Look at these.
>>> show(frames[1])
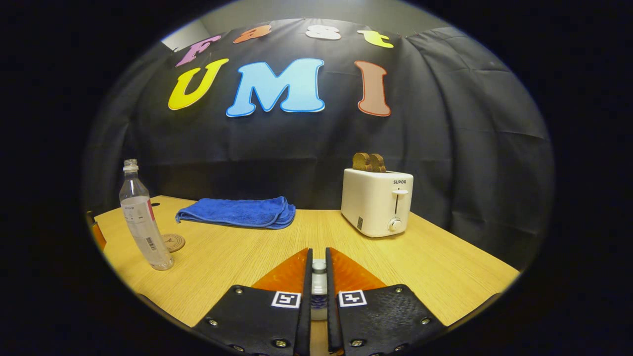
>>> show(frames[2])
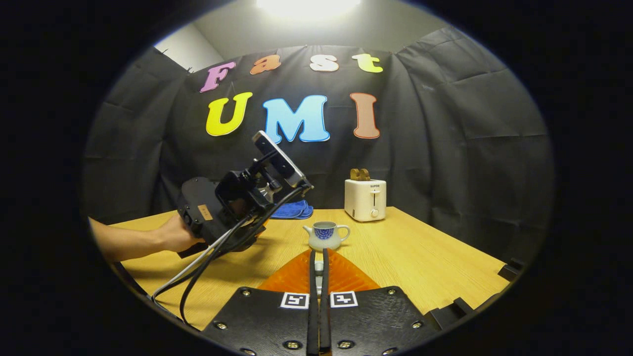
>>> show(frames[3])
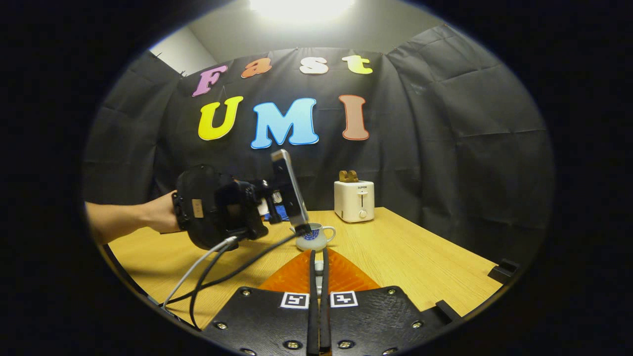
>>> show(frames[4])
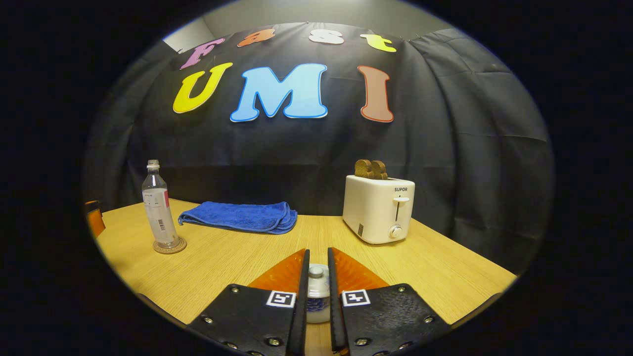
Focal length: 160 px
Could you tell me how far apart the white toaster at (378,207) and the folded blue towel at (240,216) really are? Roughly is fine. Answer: ~39 centimetres
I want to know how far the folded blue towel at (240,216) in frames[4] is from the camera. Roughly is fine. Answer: ~43 centimetres
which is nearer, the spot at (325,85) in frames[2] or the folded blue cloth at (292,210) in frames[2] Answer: the folded blue cloth at (292,210) in frames[2]
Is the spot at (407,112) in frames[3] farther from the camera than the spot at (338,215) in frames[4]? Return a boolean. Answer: true
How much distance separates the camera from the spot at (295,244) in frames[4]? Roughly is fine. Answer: ~34 centimetres
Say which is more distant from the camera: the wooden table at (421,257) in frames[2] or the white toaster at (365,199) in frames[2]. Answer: the white toaster
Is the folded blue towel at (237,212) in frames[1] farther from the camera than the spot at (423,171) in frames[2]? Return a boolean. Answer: false
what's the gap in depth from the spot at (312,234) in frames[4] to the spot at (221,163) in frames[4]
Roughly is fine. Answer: ~11 centimetres
